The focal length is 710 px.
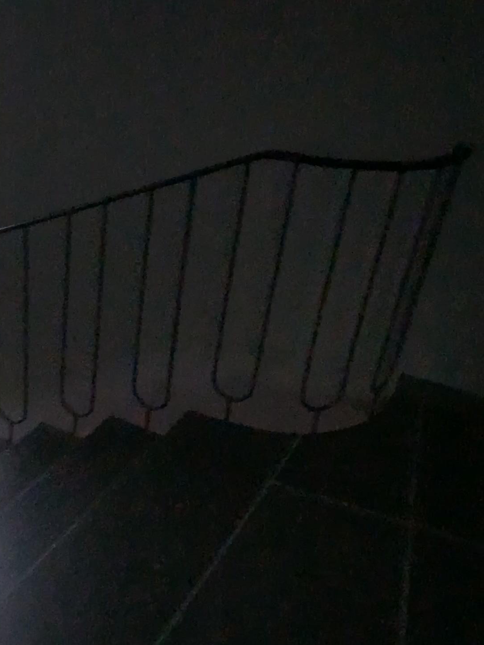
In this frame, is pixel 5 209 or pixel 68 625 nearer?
pixel 68 625

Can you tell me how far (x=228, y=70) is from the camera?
7.57 feet

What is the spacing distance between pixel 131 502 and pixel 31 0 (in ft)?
5.62

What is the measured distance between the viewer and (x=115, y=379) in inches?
116

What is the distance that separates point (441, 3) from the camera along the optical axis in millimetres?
2057

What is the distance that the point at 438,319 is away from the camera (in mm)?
2477

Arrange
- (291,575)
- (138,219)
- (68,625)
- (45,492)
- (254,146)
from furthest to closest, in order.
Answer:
(138,219), (254,146), (45,492), (291,575), (68,625)

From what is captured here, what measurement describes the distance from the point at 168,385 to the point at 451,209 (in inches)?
45.1

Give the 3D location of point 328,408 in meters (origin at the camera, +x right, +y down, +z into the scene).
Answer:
(0.34, 0.34, 2.78)

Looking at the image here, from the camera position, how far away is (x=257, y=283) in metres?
2.54

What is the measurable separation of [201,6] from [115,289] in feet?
3.54

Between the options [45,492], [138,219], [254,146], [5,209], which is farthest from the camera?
[5,209]

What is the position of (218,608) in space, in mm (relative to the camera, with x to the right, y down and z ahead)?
(-56, 675, 1666)

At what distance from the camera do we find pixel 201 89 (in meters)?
2.36

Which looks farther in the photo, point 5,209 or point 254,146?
point 5,209

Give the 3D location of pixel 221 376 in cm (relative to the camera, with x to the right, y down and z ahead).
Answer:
(-8, 21, 276)

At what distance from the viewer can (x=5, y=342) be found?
3.14 meters

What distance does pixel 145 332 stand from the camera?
9.36 ft

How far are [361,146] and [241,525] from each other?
4.06 ft

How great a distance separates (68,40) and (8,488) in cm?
153

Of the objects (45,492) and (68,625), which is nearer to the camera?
(68,625)

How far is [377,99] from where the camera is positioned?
221 cm

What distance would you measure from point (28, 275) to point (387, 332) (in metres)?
1.47
